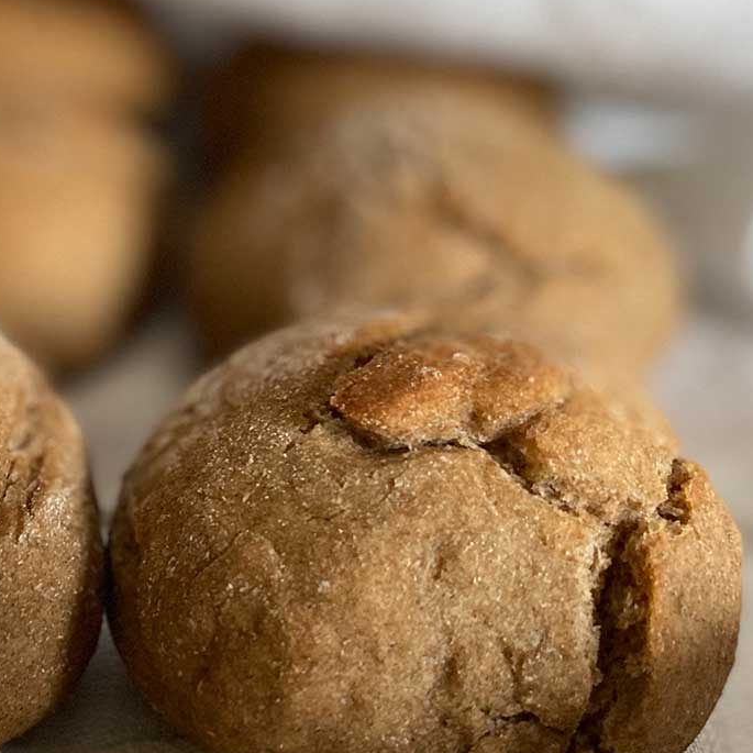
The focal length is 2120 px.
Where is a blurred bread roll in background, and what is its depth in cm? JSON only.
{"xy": [436, 234], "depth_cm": 37.6}
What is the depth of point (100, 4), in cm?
45.6
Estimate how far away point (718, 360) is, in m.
0.42
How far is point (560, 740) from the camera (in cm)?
27.7
